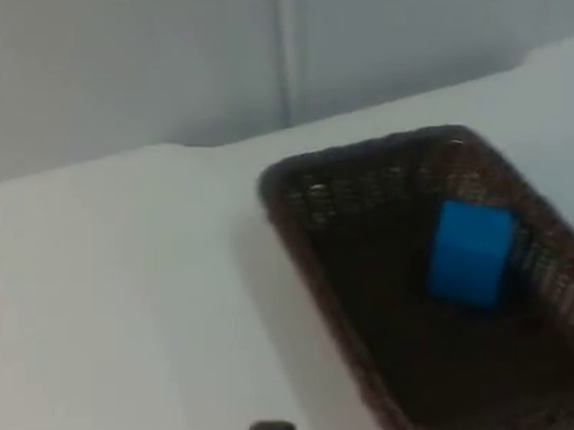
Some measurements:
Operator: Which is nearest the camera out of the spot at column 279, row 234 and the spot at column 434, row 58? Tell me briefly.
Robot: Looks like the spot at column 279, row 234.
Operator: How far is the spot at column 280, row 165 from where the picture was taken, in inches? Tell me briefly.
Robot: 26.0 inches.
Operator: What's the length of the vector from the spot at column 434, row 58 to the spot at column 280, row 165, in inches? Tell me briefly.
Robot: Just about 11.8 inches.
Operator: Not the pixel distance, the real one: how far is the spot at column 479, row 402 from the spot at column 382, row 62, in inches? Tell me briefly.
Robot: Around 16.6 inches.
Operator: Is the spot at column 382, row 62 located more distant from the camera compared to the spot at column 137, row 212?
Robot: Yes
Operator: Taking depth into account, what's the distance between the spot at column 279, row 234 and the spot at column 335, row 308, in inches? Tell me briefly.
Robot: Approximately 3.3 inches.
